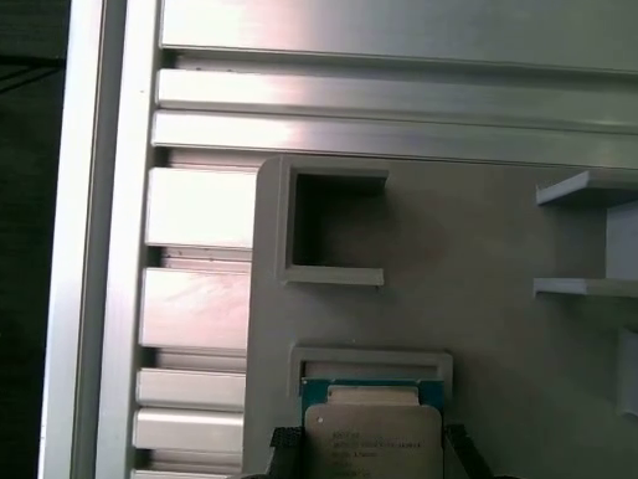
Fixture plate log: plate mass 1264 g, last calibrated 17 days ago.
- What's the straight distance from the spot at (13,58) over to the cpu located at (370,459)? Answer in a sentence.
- As the crow flies, the spot at (13,58) to the cpu located at (370,459) is 106.4cm.
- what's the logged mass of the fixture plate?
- The logged plate mass is 1264 g.
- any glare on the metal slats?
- Yes, bright glare on the left side
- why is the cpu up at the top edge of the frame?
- It isn't, the cpu is at the bottom edge of the frame.
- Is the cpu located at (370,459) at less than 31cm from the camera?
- yes
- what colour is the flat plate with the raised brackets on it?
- The plate is grey.
